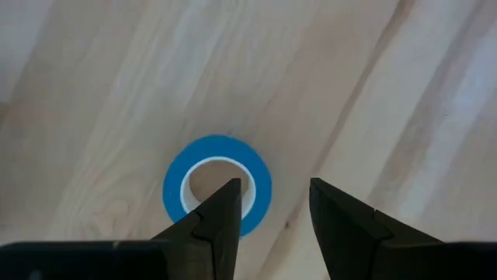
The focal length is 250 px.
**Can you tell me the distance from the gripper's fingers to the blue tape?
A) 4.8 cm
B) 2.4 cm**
A

